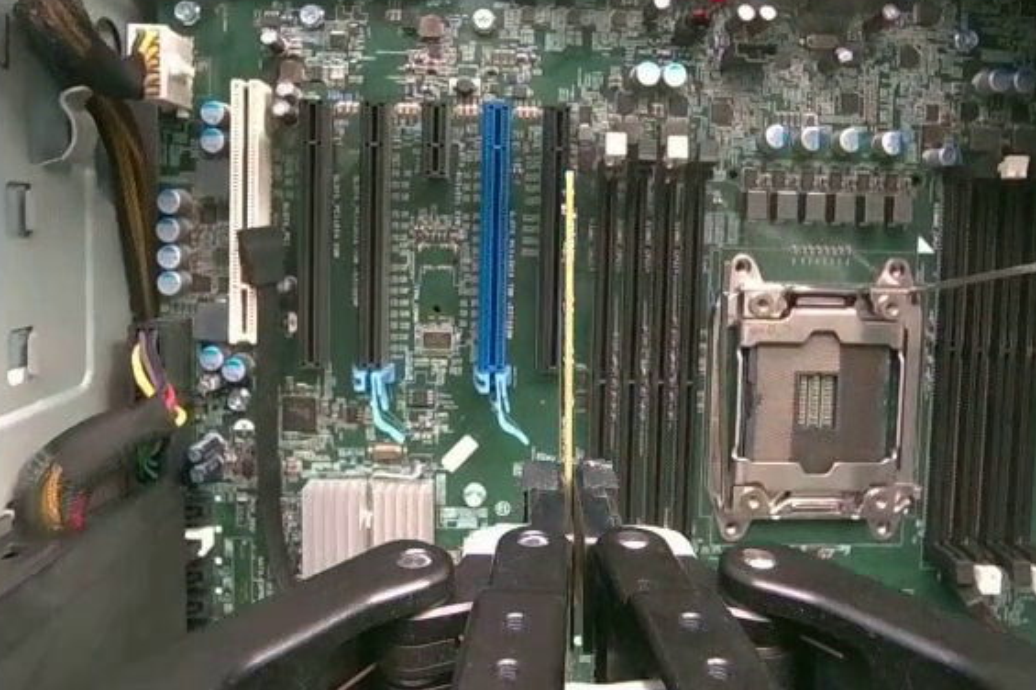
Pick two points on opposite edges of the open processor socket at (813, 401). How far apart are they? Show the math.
Physical span ≈ 8.3 cm
Edge pixels: (812, 519), (815, 286)
Span in pixels = √((815 − 812)² + (519 − 286)²) = 233 px
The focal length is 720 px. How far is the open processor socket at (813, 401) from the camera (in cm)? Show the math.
Depth = focal length × physical span / span in pixels = 720 × 8.3 / 233 = 25.6 cm
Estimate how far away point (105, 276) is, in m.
0.228
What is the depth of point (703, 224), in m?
0.251
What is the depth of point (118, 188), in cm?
23.1
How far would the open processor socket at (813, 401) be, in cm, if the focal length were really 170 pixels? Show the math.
Depth = focal length × physical span / span in pixels = 170 × 8.3 / 233 = 6.1 cm
